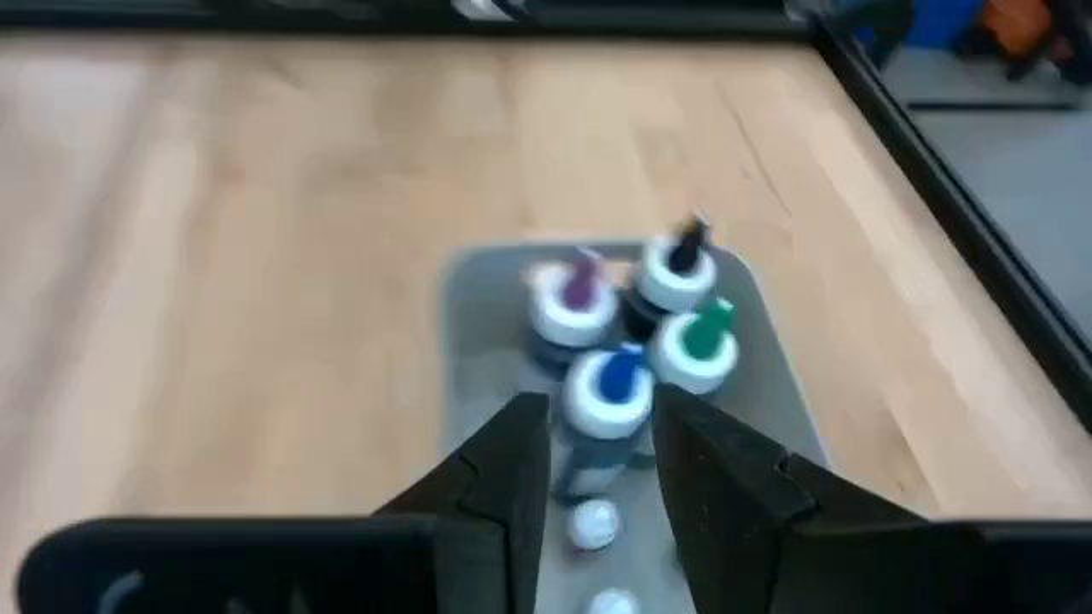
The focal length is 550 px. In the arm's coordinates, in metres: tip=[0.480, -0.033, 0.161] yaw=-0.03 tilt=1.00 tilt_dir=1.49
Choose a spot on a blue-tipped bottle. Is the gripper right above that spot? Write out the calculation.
Blue-tipped bottle: at (609, 388)
Spot straight below the gripper: (542, 575)
Offset right in the image ≈ 0.014 m
Offset up in the image ≈ 0.037 m
Image right, in the arm's axes = (cos(yaw), sin(yaw)) = (cos(-0.03), sin(-0.03)) = (1.000, -0.030)
Image up, in the arm's axes = (-sin(yaw), cos(yaw)) = (0.030, 1.000)
Move = offset right × image right + offset up × image up = 0.014 × (1.000, -0.030) + 0.037 × (0.030, 1.000) = (0.015, 0.037) m
Target = tip + move = (0.480, -0.033) + (0.015, 0.037) = (0.495, 0.004) m
Length of the move = √(0.015² + 0.037²) = 0.040 m
Lined up (within 0.02 m)? 0.040 ≥ 0.02, so no
